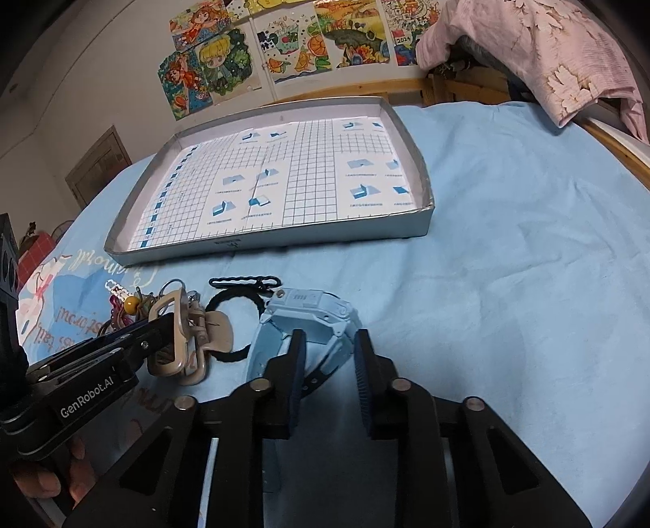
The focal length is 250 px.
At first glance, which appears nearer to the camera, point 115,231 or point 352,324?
point 352,324

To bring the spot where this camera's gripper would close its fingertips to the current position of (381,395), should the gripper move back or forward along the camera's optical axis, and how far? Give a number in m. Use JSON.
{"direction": "back", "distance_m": 0.054}

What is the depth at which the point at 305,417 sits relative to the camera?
10.7cm

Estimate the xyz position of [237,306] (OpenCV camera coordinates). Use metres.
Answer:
(-0.063, 0.023, 0.167)

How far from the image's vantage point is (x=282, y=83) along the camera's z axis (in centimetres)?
85.5

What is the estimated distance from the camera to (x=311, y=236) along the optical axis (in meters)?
0.190

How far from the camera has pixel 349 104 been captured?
1.006 feet

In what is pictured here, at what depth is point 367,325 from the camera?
140mm

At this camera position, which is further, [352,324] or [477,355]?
[352,324]

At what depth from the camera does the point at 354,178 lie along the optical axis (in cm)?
24.3

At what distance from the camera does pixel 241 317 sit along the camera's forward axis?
16.0cm

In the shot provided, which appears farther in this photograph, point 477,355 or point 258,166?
point 258,166

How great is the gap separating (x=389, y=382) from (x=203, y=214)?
25.4 centimetres

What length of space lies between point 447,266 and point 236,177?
248 mm

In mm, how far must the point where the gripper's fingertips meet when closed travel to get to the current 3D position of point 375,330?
27

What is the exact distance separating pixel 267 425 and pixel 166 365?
0.310ft

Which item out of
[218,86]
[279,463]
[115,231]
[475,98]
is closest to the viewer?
[279,463]

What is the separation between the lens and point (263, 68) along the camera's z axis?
0.796 m

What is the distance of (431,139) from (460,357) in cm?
27.8

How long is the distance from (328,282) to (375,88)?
40.95 inches

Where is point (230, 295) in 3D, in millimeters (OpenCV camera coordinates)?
(-71, 16, 175)

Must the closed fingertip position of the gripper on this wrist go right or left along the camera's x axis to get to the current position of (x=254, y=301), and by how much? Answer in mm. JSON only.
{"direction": "left", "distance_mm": 52}

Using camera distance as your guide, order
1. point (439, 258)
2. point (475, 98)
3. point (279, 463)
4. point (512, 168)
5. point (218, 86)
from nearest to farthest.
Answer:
1. point (279, 463)
2. point (439, 258)
3. point (512, 168)
4. point (475, 98)
5. point (218, 86)

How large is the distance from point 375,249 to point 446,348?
4.00 inches

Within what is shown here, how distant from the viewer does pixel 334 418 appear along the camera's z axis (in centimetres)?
10.3

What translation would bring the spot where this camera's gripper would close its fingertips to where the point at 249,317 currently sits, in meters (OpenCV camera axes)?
(-0.053, -0.008, 0.029)

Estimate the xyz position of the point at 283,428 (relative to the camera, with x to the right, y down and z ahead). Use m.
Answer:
(-0.013, 0.046, 0.064)
